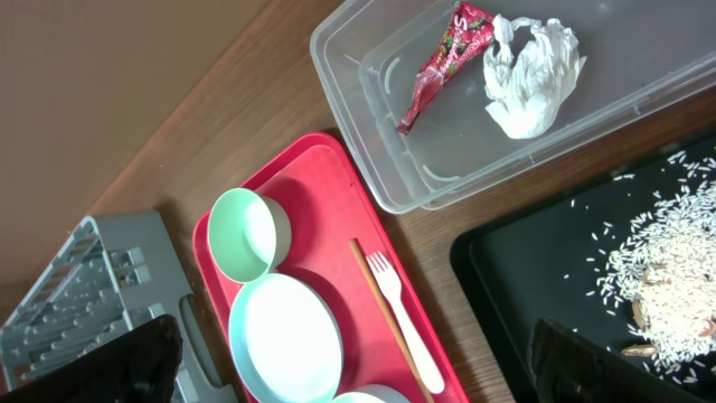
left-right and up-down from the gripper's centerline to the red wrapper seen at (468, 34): 10.5 cm right and 7.2 cm up
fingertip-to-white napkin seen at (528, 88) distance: 28.0 cm
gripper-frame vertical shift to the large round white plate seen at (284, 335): 28.9 cm down
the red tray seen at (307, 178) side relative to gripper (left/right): Left
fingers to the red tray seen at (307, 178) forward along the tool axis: 35.5 cm
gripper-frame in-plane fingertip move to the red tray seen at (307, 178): 6.2 cm left and 9.4 cm down
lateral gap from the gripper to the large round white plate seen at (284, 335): 9.4 cm left
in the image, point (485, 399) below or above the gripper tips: Below
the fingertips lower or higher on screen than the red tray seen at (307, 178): Lower
